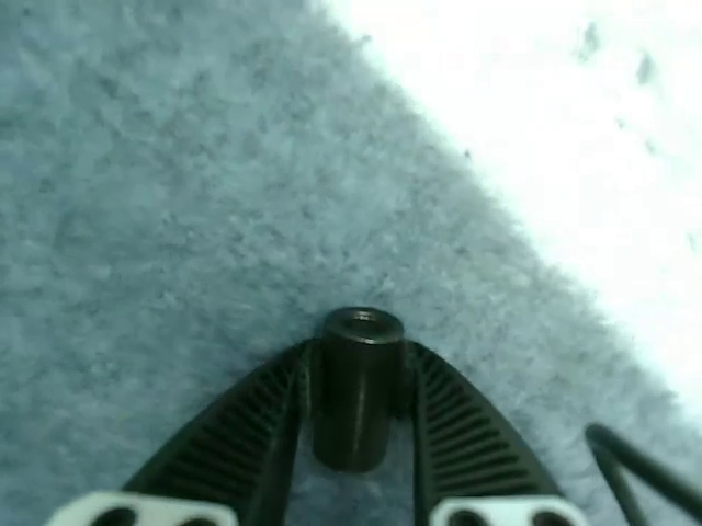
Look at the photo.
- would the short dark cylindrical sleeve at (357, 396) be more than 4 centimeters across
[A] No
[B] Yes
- A
